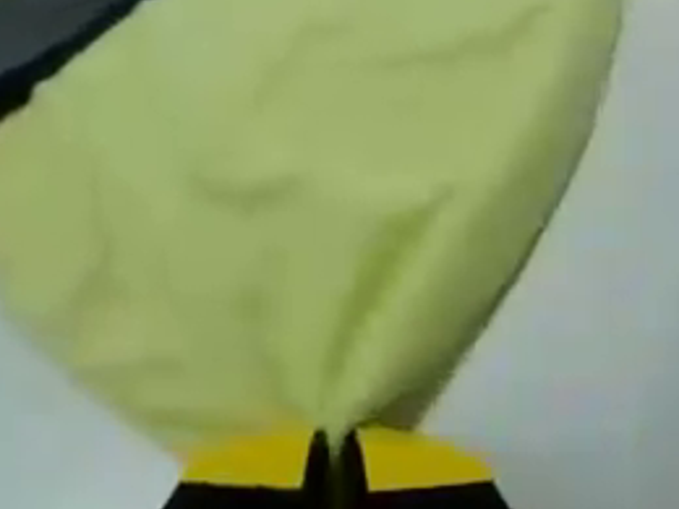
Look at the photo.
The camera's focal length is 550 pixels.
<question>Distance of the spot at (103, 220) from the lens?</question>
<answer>16.8 centimetres</answer>
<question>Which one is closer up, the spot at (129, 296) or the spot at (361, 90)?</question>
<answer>the spot at (129, 296)</answer>
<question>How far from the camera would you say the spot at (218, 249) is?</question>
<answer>16.0 centimetres</answer>
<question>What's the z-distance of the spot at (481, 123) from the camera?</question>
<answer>18.2 centimetres</answer>
